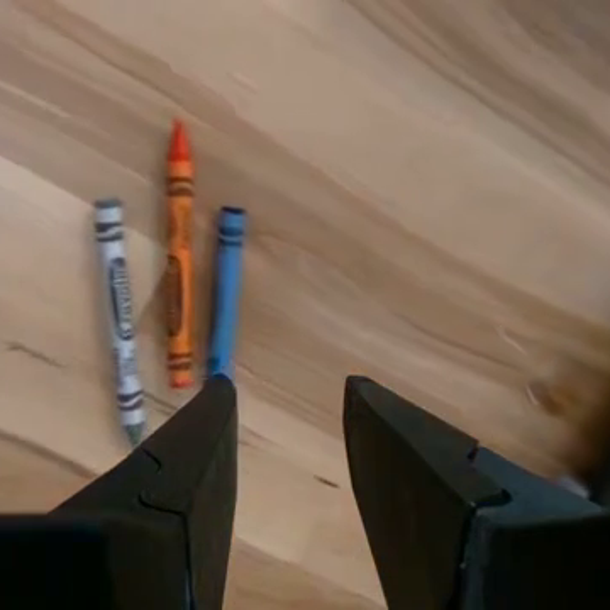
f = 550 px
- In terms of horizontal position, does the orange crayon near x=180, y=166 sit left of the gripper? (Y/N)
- Y
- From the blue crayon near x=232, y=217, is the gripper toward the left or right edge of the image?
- right
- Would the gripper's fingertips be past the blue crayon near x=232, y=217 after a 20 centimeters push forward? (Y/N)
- Y
